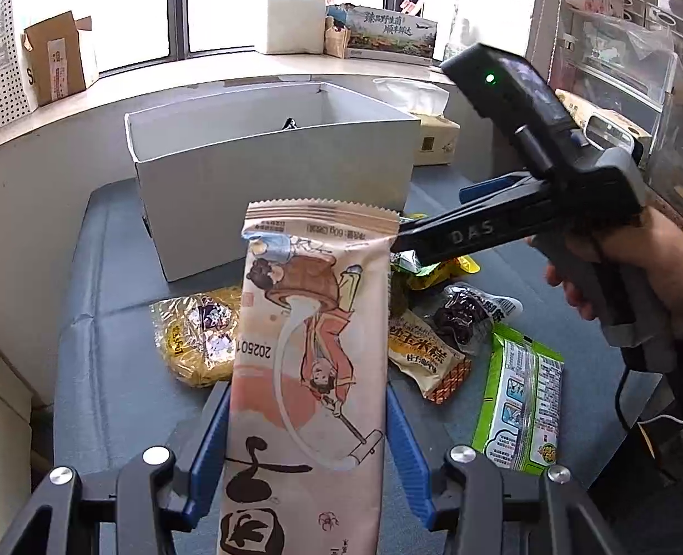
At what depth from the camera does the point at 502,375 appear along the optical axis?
22.9 centimetres

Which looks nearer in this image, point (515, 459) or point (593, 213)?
point (593, 213)

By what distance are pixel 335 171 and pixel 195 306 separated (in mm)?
179

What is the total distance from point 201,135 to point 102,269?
223 mm

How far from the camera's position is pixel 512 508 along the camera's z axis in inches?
2.43

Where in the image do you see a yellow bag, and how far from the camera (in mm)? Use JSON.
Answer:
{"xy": [196, 337], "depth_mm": 221}

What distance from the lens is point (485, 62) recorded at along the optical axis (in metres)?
0.136

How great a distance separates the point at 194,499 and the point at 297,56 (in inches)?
35.51

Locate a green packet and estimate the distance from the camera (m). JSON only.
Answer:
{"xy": [518, 399], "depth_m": 0.215}

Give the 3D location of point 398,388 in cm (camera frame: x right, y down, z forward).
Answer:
(2.0, 3.7, 11.1)

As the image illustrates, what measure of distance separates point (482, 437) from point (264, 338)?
171 millimetres

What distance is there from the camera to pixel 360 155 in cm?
32.2

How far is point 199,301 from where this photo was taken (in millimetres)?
244

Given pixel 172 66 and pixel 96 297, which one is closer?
pixel 96 297

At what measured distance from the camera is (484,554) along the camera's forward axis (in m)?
0.045

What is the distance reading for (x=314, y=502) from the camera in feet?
0.306

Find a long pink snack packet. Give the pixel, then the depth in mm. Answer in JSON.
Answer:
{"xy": [311, 377], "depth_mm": 111}

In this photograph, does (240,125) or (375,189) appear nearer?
(375,189)

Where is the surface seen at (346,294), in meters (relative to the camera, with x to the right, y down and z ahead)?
(0.002, 0.006, 0.124)

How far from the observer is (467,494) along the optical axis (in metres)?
0.063

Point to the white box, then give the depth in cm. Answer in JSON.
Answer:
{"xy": [271, 188], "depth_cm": 28.9}
